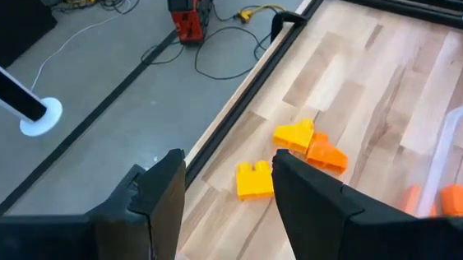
As seen from the camera, a string stretched from the gripper to the orange-yellow block seen at (253,178) would run in which direction, right or left?
Answer: right
If this image were shown on a transparent display and viewed from its back, is the orange block seen at (324,157) to the left or right of the orange-yellow block seen at (253,178)?
Answer: left
